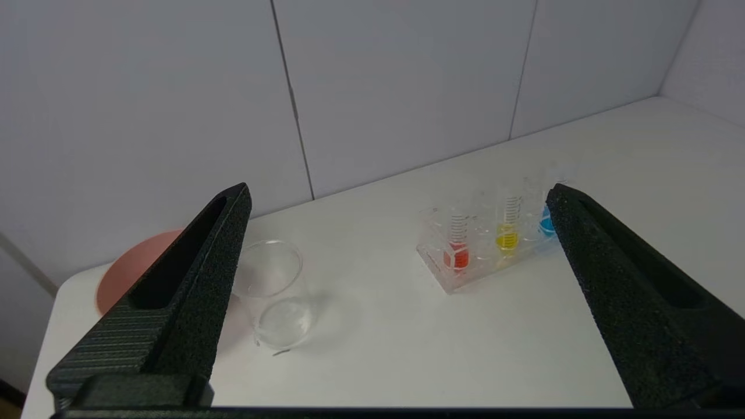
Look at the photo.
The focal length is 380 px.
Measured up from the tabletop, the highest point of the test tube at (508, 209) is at 4 in.
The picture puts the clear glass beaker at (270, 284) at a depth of 18 in.
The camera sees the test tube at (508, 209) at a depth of 18 in.
